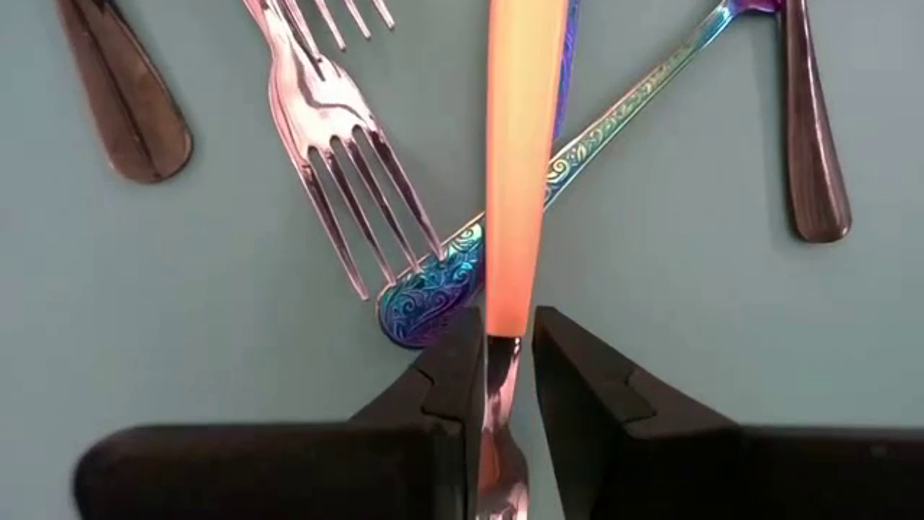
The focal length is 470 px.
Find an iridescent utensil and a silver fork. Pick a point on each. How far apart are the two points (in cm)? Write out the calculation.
Iridescent utensil: at (142, 129), depth ≈ 11.9 cm
Silver fork: at (319, 109), depth ≈ 12.6 cm
Difference across the image ≈ 4.5 cm
Depth difference = 12.6 - 11.9 = 0.7 cm
Distance = √(difference across the image² + depth difference²) = √(4.5² + 0.7²) = 4.6 cm
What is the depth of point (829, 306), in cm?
15.0
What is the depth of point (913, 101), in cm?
15.4
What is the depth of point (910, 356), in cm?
15.4
